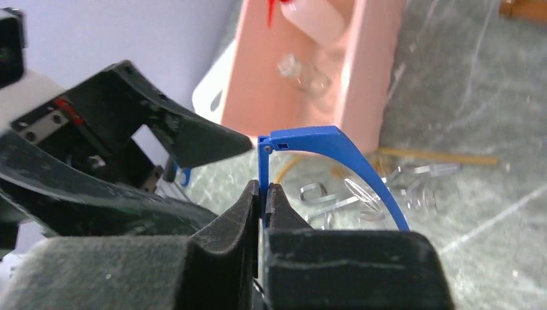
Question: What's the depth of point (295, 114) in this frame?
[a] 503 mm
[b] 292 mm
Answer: [a]

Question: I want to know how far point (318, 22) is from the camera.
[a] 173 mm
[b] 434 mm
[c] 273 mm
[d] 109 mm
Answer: [b]

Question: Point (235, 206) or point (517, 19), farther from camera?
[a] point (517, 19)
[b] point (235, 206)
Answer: [a]

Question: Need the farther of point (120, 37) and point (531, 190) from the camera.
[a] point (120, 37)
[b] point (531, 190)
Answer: [a]

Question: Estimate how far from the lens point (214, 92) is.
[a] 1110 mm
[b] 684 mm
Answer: [b]

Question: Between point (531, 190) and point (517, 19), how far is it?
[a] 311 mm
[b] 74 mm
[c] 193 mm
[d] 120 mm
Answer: [c]

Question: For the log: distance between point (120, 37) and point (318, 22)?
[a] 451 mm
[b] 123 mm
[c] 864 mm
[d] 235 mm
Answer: [a]

